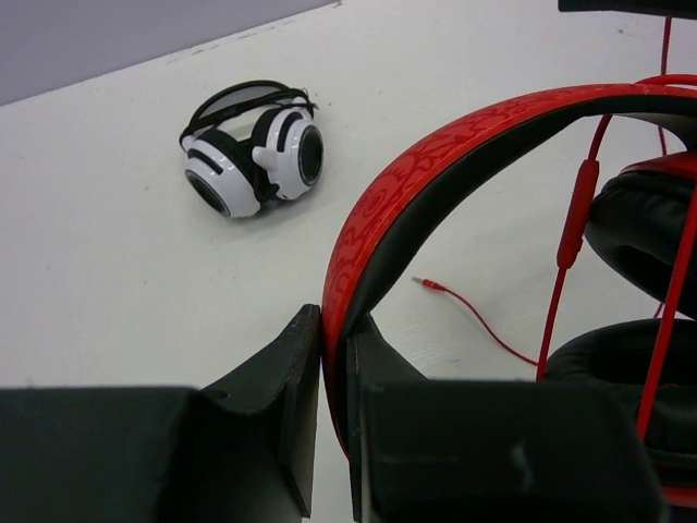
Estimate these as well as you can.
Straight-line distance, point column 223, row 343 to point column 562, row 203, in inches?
15.7 inches

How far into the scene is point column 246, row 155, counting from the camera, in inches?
16.8 inches

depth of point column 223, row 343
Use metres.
0.432 metres

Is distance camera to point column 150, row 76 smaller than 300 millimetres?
no

